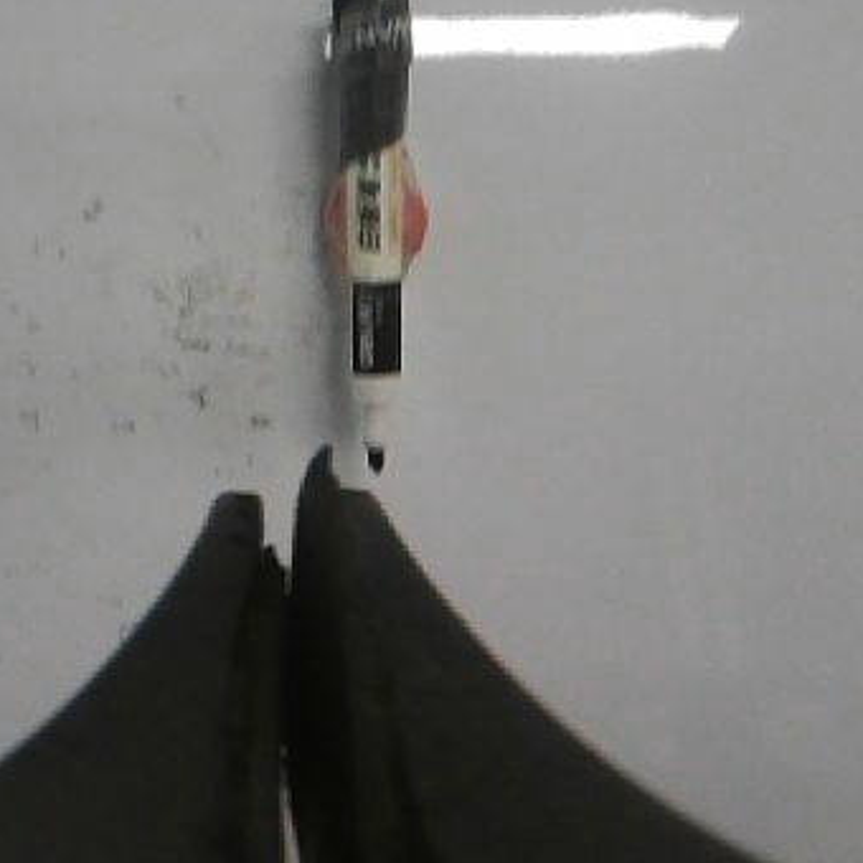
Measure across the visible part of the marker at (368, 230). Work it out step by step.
Real size ≈ 2.8 cm
Endpoints: (328, 230), (425, 230)
Size in pixels = 425 − 328 = 97 px
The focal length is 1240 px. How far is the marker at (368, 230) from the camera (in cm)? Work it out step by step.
Distance from the camera = focal length × real size ÷ size in pixels = 1240 × 2.8 ÷ 97 = 35.8 cm
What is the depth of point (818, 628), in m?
0.398
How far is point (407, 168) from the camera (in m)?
0.343
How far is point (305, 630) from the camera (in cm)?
11.4
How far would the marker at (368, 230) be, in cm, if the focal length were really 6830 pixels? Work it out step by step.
Distance from the camera = focal length × real size ÷ size in pixels = 6830 × 2.8 ÷ 97 = 197.2 cm
